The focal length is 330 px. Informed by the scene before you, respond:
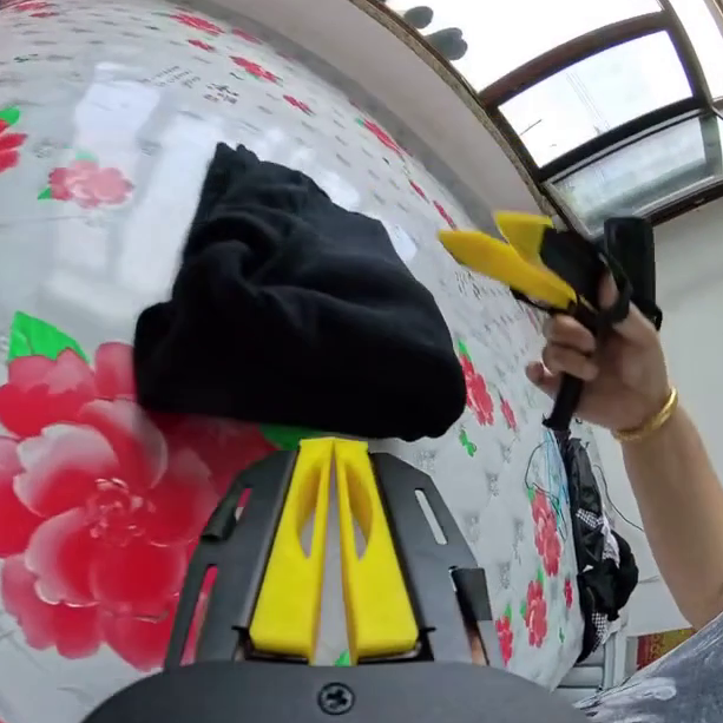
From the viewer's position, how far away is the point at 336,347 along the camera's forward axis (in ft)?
0.682

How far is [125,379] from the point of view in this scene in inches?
6.62

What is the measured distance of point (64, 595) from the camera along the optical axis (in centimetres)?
8.8

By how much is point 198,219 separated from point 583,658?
1231 millimetres

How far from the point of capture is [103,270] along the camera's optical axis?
18.8cm

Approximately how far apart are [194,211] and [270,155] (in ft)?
0.746

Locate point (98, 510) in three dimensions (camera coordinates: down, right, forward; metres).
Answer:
(0.067, -0.134, 0.123)

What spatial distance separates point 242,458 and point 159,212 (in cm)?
22.4

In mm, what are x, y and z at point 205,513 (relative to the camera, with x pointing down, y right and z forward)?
(83, -90, 162)

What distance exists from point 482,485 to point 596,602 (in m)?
0.640

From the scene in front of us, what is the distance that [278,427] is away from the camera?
0.226 m

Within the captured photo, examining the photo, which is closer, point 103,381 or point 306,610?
point 306,610

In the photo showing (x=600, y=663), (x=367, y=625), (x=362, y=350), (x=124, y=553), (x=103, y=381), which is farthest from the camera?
(x=600, y=663)

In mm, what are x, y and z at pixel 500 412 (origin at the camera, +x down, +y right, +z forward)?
(86, 265, 596)

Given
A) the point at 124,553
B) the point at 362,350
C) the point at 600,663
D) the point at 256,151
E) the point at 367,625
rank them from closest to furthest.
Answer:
the point at 367,625, the point at 124,553, the point at 362,350, the point at 256,151, the point at 600,663

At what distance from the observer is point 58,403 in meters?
0.133

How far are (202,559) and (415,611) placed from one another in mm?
52

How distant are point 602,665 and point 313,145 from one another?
6.296 ft

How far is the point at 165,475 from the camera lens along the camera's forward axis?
158mm

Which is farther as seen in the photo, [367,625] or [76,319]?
[76,319]

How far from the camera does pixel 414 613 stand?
0.056 meters

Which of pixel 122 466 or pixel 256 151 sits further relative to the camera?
pixel 256 151

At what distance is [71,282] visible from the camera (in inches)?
6.60
